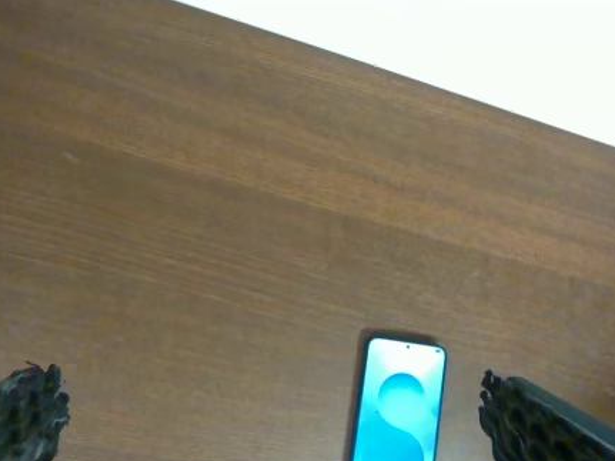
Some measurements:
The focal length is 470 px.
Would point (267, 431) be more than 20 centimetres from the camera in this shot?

yes

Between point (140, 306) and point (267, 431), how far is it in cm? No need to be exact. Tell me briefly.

roughly 15 centimetres

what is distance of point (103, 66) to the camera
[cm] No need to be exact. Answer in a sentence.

I'd estimate 39 centimetres.

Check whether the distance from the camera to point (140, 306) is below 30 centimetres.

no

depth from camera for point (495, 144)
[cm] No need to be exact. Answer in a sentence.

Point (495, 144) sits about 48 centimetres away.

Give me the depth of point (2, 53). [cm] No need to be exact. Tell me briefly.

Roughly 38 centimetres.

